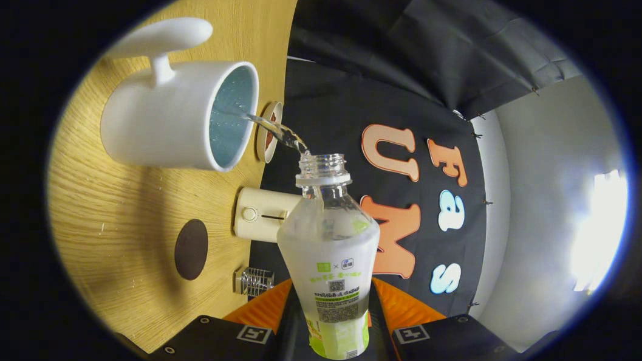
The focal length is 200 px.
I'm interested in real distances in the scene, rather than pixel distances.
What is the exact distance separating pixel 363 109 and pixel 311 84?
0.292 meters

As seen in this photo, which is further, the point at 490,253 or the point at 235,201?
the point at 490,253

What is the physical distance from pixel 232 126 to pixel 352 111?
0.841 meters

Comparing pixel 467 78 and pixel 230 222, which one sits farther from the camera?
pixel 467 78

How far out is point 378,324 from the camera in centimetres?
7.4

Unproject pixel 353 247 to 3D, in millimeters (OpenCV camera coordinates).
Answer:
(15, 35, 86)

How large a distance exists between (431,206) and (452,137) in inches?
24.51

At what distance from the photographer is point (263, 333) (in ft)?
0.192

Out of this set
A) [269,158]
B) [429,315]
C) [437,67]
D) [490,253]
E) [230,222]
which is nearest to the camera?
[429,315]

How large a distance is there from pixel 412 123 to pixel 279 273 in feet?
3.316

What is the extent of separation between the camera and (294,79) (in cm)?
85.9

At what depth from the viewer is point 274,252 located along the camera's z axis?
60.0cm

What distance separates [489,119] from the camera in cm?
145.5

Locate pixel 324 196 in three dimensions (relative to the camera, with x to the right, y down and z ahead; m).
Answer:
(0.002, 0.009, 0.100)

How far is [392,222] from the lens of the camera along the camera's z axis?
712 millimetres

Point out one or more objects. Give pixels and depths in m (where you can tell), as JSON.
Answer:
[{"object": "clear plastic bottle", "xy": [333, 256]}, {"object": "dark round coaster", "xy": [192, 249], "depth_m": 0.195}, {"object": "white mug", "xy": [166, 122]}, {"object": "wooden tabletop", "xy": [118, 225]}, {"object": "small ribbed glass", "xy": [254, 281]}, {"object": "dial", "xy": [249, 213], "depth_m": 0.350}]

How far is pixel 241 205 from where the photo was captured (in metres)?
0.357

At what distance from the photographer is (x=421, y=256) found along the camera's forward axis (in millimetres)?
703
